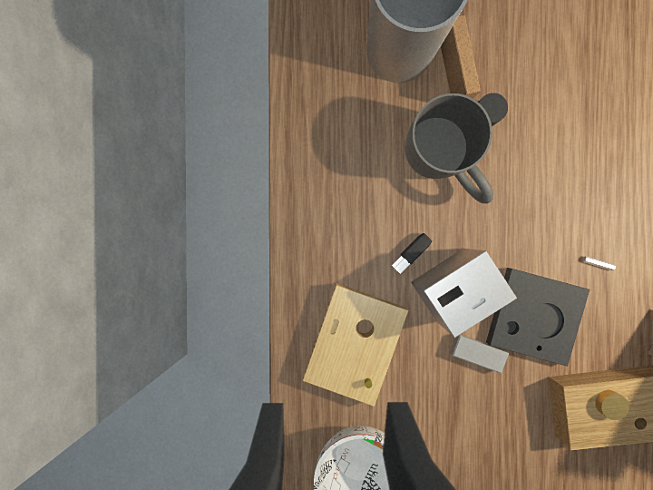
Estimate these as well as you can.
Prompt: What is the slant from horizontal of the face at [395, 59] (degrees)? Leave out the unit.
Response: 88

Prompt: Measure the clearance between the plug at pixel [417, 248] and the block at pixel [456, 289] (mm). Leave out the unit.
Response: 16

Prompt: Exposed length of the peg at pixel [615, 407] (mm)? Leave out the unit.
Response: 10

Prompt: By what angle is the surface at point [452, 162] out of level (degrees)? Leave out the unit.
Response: 0

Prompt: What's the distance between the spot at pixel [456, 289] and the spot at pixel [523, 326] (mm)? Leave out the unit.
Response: 96

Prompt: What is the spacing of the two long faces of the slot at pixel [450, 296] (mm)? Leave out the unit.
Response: 10

